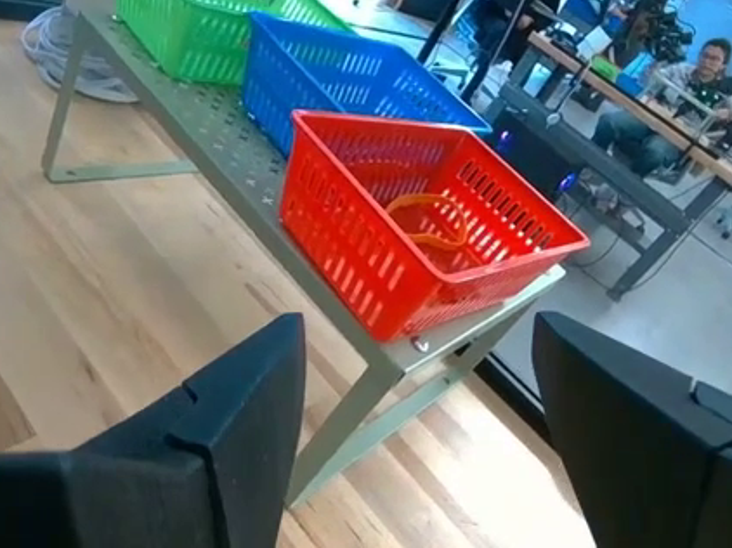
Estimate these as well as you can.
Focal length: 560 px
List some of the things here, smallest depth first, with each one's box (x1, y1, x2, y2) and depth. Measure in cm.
red plastic basket: [281, 111, 590, 342]; 23.8 cm
blue plastic basket: [243, 12, 491, 156]; 32.4 cm
white cable coil: [21, 5, 137, 104]; 53.8 cm
wooden desk: [484, 43, 730, 300]; 294.5 cm

